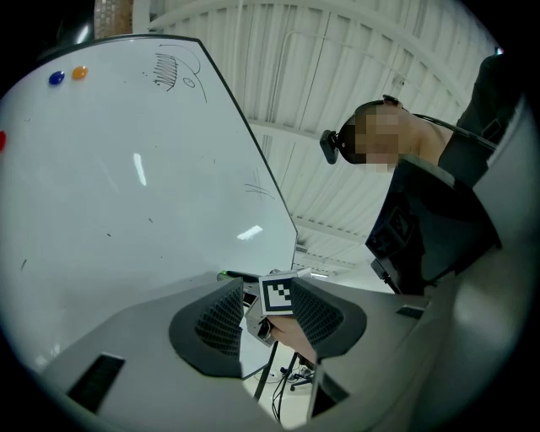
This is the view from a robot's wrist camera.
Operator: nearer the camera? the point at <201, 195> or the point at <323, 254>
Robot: The point at <201, 195>.
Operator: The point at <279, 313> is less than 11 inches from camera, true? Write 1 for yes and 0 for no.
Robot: 1
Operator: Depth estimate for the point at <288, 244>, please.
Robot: Roughly 30.4 inches.
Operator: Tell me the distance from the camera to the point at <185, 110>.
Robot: Roughly 8.4 inches.
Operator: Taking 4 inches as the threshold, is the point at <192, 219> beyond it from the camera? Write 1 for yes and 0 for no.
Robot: 1
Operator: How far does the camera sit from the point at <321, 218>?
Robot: Roughly 105.7 inches.
